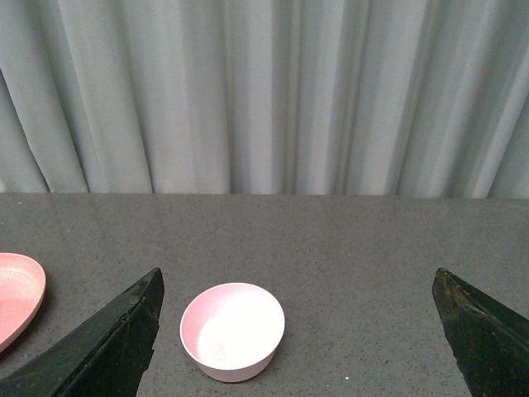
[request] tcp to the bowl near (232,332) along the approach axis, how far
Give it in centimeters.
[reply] 20.9 cm
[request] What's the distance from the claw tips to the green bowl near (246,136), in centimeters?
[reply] can't see any green bowl
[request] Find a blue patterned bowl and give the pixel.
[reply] can't see any blue patterned bowl
